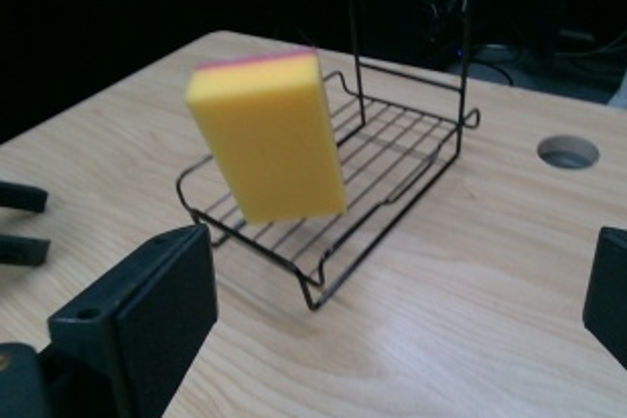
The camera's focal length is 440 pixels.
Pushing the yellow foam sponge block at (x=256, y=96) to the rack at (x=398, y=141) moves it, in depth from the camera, farther
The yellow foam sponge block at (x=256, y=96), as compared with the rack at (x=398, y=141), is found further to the left in the image.
